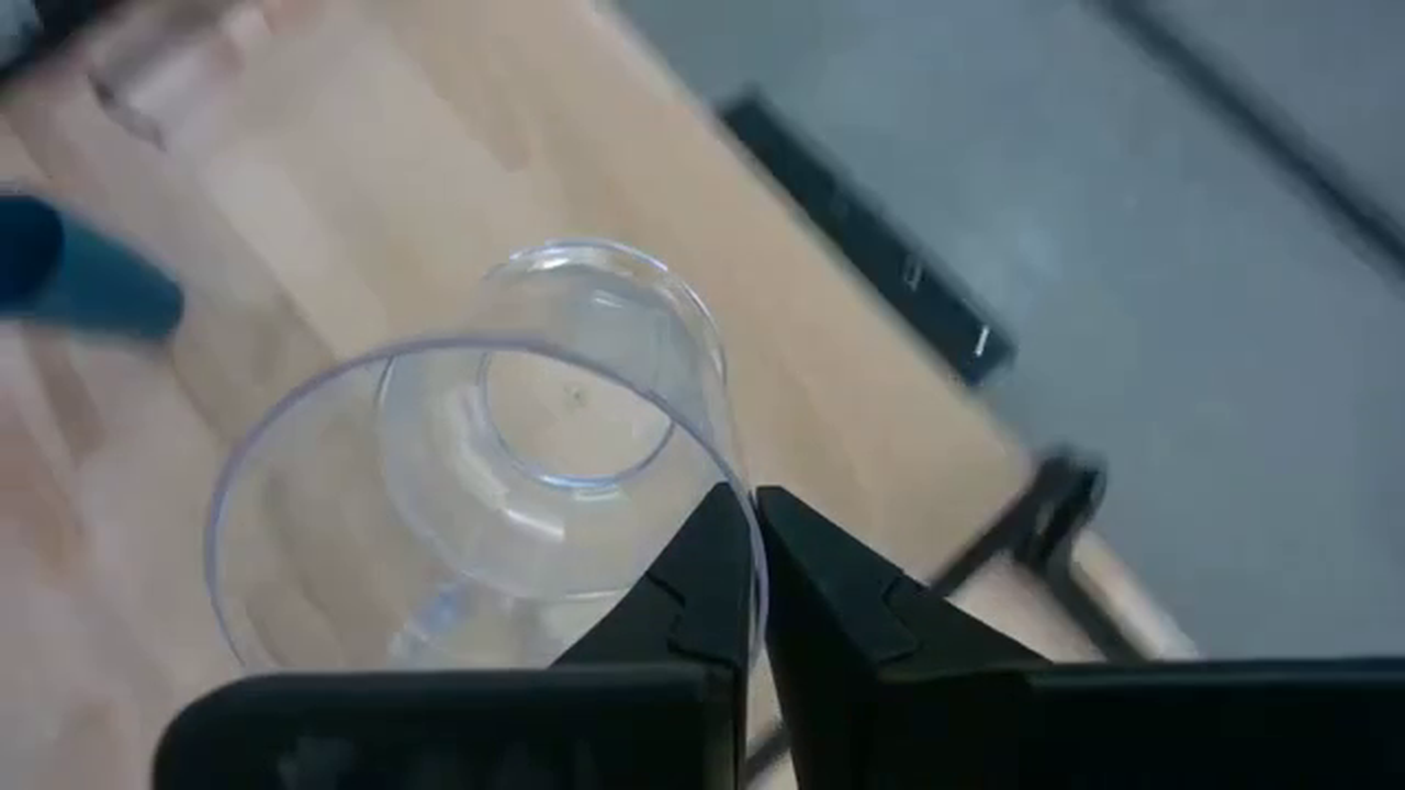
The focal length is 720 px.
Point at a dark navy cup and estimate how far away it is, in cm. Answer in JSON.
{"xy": [80, 284], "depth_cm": 40.4}
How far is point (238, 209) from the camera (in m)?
0.335
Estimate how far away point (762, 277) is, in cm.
31.7
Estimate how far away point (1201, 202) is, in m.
1.332
